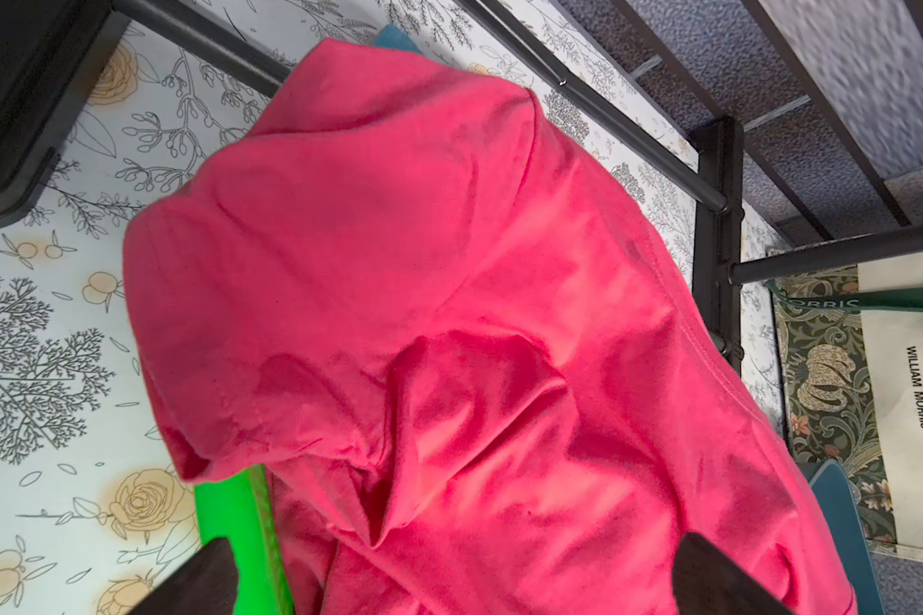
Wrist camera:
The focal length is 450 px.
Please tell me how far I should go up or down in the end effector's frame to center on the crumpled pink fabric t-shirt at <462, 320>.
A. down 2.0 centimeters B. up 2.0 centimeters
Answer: A
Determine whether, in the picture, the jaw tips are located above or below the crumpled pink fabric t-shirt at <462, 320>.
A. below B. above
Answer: A
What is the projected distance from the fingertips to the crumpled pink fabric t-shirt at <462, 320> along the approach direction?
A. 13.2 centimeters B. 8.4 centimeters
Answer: A
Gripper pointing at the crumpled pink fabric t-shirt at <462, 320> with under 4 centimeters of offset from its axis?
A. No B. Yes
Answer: B
